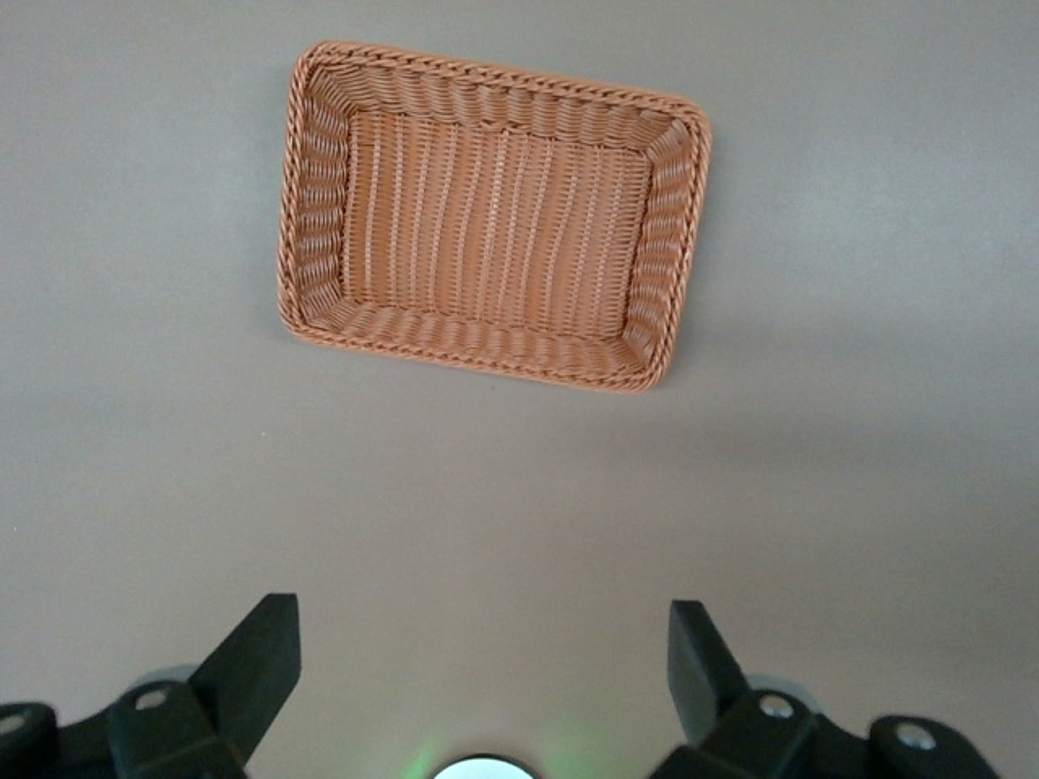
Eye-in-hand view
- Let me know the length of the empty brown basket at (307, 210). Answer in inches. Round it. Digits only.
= 14
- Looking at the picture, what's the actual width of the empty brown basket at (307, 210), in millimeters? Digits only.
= 244
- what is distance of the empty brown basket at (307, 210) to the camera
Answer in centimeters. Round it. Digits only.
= 54
